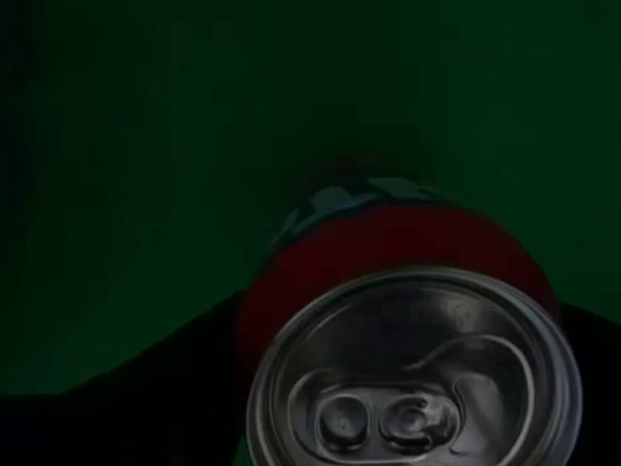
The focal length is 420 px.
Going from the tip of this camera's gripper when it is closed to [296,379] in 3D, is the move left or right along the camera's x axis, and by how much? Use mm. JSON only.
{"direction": "left", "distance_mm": 20}

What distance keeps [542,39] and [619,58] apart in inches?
1.35

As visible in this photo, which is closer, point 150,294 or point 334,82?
point 334,82

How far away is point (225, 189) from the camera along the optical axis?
0.184m

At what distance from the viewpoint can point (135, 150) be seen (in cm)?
18.1

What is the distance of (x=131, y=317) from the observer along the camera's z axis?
7.93 inches

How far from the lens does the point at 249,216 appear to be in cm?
18.7

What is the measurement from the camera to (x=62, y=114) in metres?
0.178

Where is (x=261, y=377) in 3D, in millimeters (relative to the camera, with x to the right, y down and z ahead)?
(-8, 25, 73)

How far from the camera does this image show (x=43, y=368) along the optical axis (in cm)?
21.0

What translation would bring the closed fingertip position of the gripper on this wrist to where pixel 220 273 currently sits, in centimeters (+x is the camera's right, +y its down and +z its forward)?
(-5.8, -0.1, 8.6)

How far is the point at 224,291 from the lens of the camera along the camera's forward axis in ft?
0.645

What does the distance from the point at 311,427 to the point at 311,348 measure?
0.014 metres

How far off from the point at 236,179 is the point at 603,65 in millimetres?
161

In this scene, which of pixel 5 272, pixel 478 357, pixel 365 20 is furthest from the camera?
pixel 5 272

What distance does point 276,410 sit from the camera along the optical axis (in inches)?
2.89

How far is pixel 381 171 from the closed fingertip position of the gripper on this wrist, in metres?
0.086

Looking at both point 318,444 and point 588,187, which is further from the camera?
point 588,187

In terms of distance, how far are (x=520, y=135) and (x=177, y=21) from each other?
0.486ft

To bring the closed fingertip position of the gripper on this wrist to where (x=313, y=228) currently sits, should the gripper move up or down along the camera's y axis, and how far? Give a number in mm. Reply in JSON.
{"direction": "up", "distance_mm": 21}

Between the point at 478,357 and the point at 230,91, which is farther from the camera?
the point at 230,91

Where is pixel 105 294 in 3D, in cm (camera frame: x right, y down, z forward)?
(-9.4, 2.8, 19.9)

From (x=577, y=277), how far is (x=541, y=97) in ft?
0.283

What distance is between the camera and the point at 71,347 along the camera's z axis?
20.6 cm

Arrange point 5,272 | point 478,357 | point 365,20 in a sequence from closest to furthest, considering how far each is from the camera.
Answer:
point 478,357
point 365,20
point 5,272

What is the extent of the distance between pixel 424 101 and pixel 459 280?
0.122 m

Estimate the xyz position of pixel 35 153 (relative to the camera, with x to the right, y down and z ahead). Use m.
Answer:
(-0.115, -0.033, 0.182)
